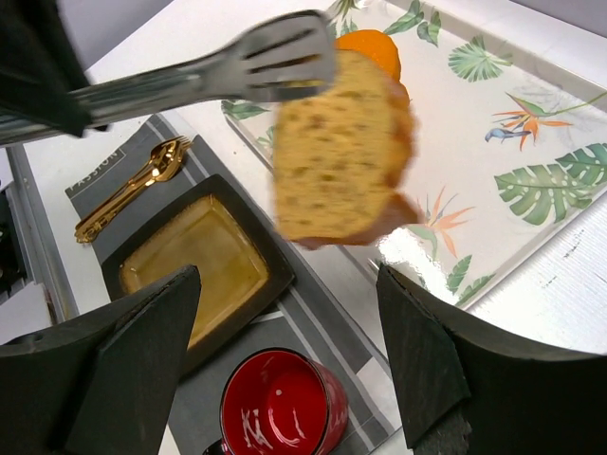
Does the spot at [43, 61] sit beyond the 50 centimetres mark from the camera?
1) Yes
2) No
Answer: 2)
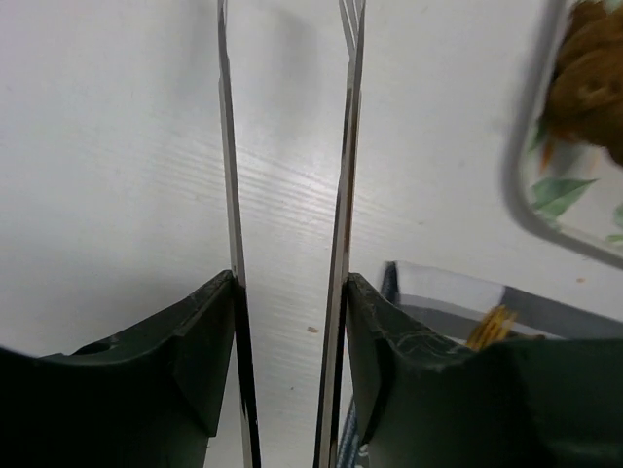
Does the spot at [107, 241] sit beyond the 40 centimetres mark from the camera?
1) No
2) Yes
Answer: 1)
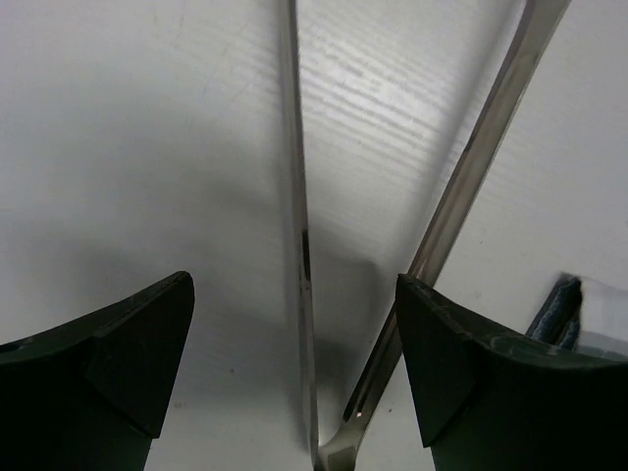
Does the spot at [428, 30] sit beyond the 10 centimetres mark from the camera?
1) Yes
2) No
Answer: 1)
